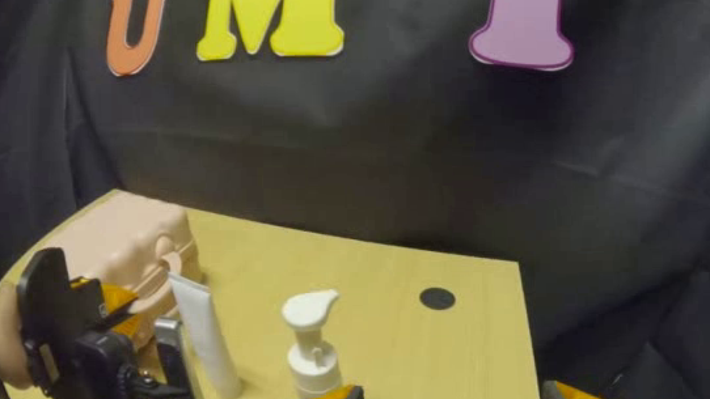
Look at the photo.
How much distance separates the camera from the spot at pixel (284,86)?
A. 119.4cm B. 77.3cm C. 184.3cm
B
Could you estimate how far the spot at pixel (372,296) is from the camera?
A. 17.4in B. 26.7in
B
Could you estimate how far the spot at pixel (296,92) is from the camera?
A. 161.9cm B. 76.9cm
B
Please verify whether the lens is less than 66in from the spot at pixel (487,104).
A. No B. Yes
B
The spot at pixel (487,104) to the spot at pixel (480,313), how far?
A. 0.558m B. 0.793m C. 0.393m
C
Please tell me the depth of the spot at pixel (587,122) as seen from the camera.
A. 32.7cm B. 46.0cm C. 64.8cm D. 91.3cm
C
